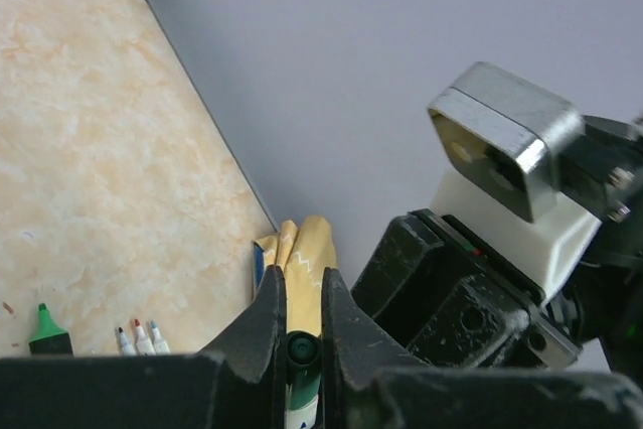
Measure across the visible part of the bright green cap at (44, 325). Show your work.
Physical size ≈ 2.5 cm
Edges: (40, 305), (47, 337)
Size in pixels = sqrt((47 - 40)^2 + (337 - 305)^2) = 33 px
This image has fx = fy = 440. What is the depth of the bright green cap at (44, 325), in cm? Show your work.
Depth = focal length * physical size / size in pixels = 440 * 2.5 / 33 = 33.3 cm
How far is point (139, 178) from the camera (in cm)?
46.5
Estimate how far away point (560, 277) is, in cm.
14.9
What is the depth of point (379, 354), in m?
0.08
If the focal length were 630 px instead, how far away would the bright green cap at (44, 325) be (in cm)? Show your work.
Depth = focal length * physical size / size in pixels = 630 * 2.5 / 33 = 47.7 cm
